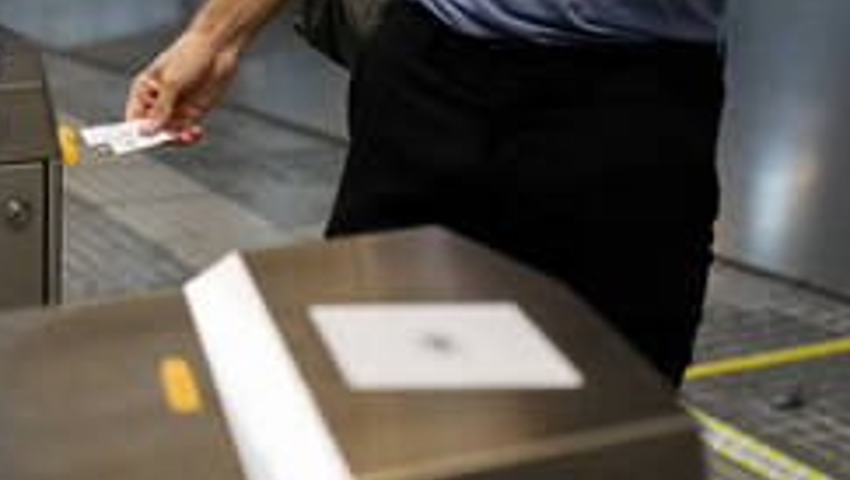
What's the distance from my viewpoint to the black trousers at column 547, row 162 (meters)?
2.3 m

